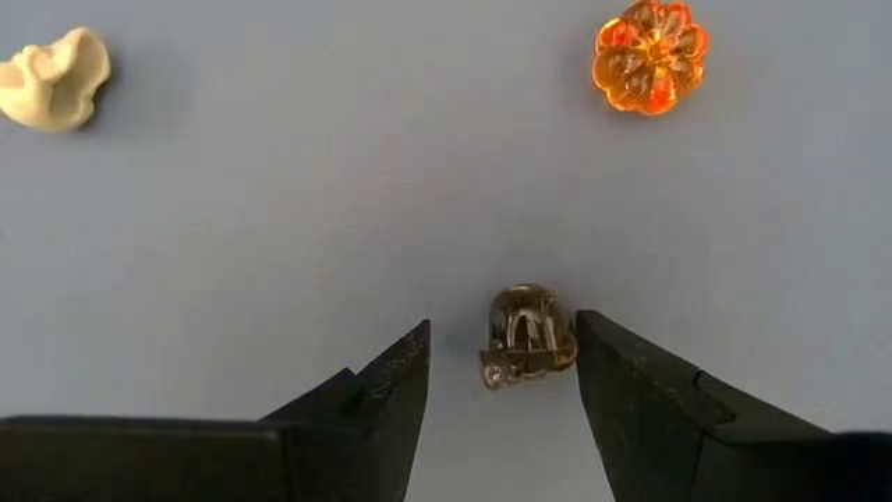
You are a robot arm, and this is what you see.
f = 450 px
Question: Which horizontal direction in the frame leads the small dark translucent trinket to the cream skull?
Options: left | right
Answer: left

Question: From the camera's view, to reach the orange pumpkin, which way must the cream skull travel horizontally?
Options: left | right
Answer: right

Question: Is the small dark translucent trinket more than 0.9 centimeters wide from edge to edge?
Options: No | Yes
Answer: Yes

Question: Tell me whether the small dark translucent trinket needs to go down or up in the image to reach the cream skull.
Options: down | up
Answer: up

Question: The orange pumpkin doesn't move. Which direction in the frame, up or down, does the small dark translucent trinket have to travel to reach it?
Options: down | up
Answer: up

